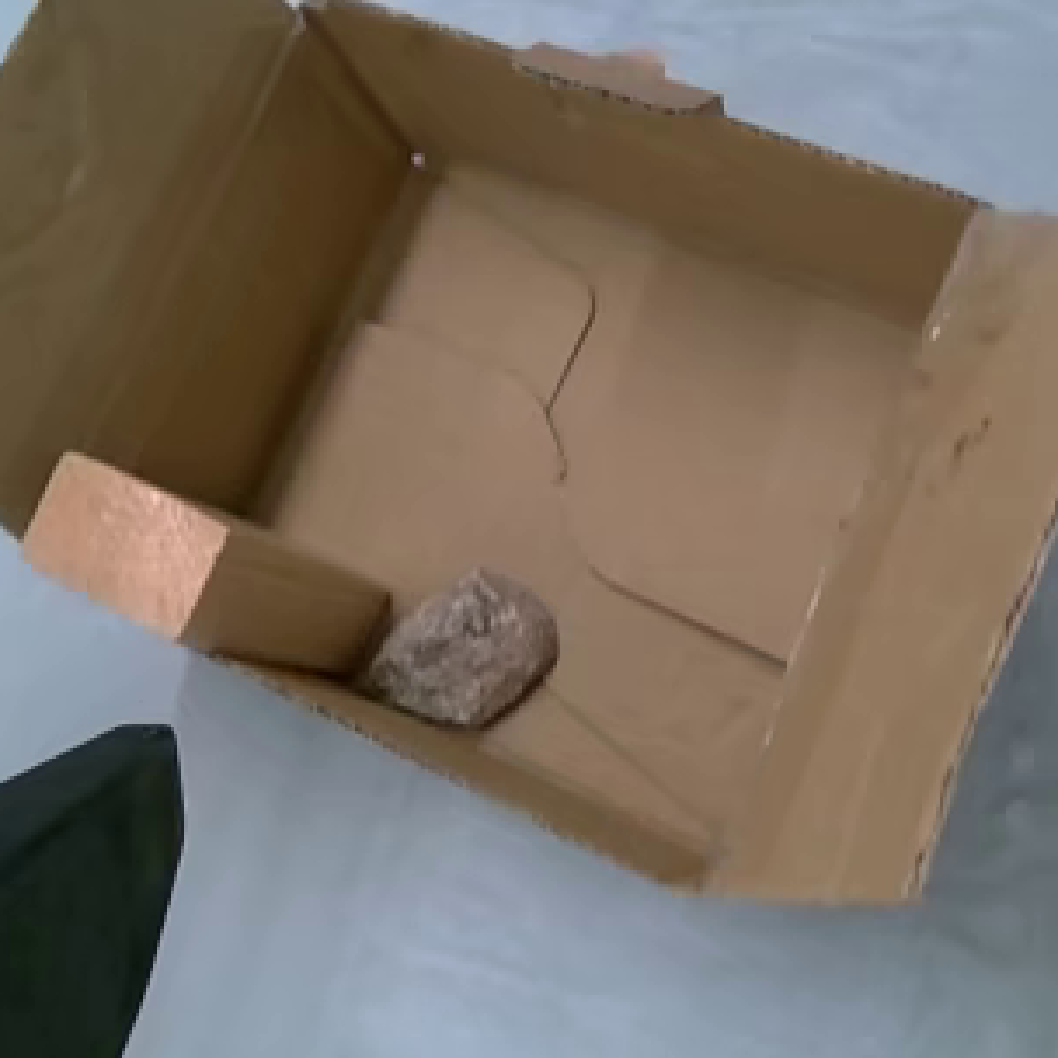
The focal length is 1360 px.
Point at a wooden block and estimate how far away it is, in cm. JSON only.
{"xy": [196, 572], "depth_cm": 38.3}
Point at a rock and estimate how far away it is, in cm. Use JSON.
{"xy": [475, 649], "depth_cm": 46.2}
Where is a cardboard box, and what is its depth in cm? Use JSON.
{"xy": [304, 311], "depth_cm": 50.4}
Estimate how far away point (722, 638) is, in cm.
46.4
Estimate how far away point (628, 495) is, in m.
0.481
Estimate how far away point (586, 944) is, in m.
0.457
